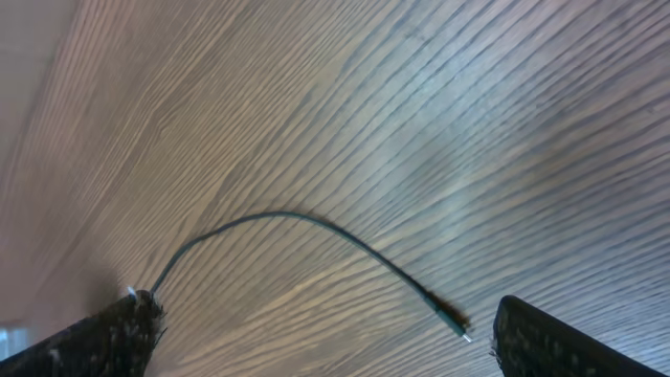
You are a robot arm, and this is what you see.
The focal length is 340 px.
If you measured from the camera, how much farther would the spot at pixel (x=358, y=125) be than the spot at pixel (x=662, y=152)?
7.0 centimetres

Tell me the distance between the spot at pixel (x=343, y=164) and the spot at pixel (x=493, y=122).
10.7 centimetres

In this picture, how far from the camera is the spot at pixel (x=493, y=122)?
21.1 centimetres

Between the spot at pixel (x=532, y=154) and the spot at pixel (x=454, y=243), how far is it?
7.6 centimetres

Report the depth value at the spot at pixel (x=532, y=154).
20.5 centimetres

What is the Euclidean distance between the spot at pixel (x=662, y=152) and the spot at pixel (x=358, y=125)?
17.4 centimetres

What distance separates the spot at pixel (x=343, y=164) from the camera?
26.0 centimetres

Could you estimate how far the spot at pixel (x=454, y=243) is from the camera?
23.6 centimetres

